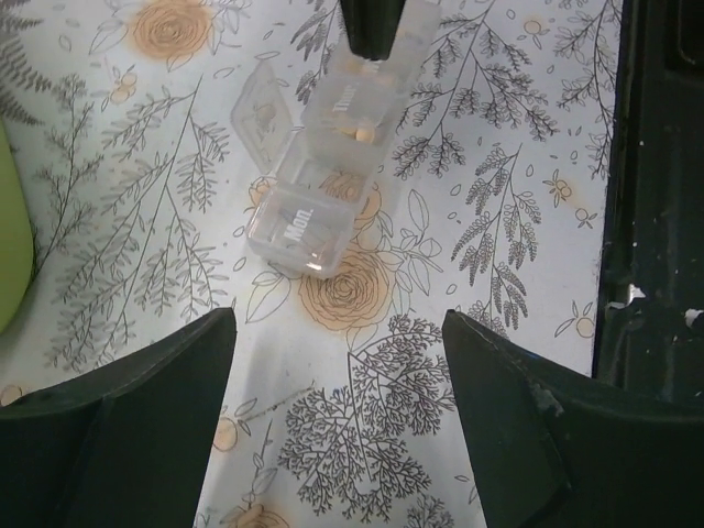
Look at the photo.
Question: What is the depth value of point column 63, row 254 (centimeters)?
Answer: Around 19.5 cm

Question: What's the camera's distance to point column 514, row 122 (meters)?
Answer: Around 0.210 m

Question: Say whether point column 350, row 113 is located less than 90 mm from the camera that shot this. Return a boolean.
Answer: False

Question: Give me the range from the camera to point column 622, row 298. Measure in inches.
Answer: Around 7.3 in

